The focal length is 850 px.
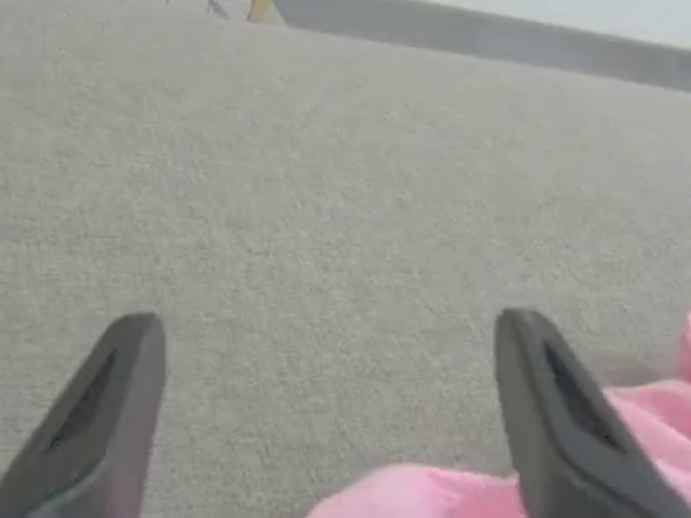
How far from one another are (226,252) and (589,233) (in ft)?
0.581

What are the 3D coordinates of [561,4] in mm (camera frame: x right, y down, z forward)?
(333, -397, 1350)

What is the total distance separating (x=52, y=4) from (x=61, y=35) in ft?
0.092

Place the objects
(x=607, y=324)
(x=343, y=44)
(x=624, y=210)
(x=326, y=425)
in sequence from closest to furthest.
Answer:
1. (x=326, y=425)
2. (x=607, y=324)
3. (x=624, y=210)
4. (x=343, y=44)

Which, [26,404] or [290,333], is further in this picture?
[290,333]

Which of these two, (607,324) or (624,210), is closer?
(607,324)

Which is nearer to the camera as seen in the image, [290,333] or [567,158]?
[290,333]

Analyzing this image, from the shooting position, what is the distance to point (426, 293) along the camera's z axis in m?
0.307

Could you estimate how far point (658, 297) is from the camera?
14.33 inches

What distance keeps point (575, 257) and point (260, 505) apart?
196 millimetres

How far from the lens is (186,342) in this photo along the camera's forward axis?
0.249 metres

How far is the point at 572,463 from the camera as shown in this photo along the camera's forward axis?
0.087 m

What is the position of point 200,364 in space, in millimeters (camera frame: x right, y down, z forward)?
(-43, 31, 245)

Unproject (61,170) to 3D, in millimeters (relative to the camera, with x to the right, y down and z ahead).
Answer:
(-97, -30, 283)

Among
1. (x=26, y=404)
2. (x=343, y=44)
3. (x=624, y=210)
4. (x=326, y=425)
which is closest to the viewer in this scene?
(x=26, y=404)

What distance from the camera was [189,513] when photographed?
211 millimetres

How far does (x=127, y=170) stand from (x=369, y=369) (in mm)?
111

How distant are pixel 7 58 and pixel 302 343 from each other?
6.68 inches

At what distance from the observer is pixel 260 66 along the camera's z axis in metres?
0.393

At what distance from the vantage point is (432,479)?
0.204 meters

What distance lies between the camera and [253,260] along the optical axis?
285mm

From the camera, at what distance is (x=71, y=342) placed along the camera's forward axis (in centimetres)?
23.4
